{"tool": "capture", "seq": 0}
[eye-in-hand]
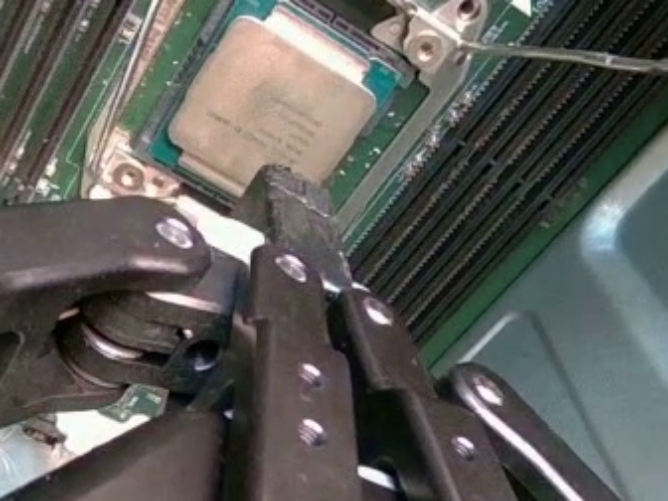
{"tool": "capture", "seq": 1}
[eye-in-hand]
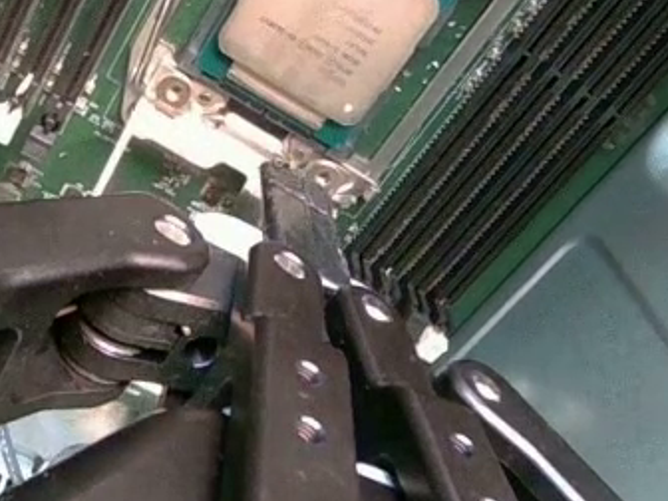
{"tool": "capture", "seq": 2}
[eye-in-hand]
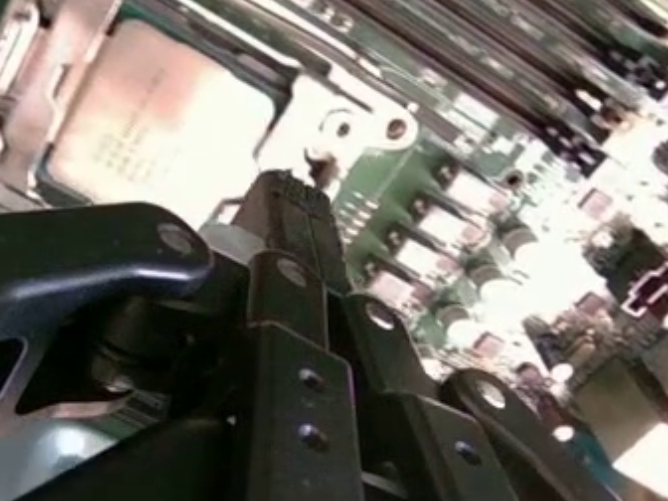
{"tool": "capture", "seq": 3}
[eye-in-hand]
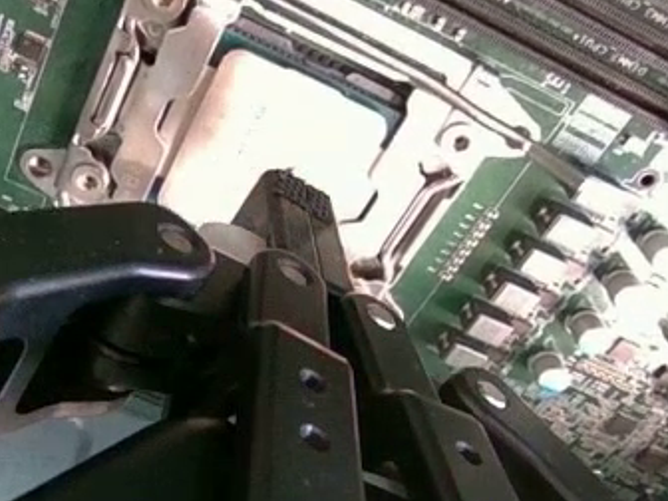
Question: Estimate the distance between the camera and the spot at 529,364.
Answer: 212mm from the camera.

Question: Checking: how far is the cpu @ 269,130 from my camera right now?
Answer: I'd say 169mm.

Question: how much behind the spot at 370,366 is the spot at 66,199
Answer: Around 65mm deeper.

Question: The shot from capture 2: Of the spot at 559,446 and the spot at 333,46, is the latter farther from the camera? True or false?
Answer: True

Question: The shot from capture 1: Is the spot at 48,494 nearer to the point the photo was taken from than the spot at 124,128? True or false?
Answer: True

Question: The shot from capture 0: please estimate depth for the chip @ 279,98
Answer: Its depth is about 197mm.

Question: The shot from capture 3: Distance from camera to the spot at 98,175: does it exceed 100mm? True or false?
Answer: True

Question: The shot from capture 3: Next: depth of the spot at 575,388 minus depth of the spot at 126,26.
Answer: Around 60mm, I think.

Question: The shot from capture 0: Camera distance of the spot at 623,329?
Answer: The spot at 623,329 sits about 200mm away.

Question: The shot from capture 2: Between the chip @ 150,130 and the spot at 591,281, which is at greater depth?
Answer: Farther: the spot at 591,281

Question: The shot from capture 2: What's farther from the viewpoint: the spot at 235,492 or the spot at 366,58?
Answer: Farther: the spot at 366,58

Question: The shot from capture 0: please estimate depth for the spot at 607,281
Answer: About 214mm.

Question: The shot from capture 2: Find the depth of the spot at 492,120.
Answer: Approximately 189mm.

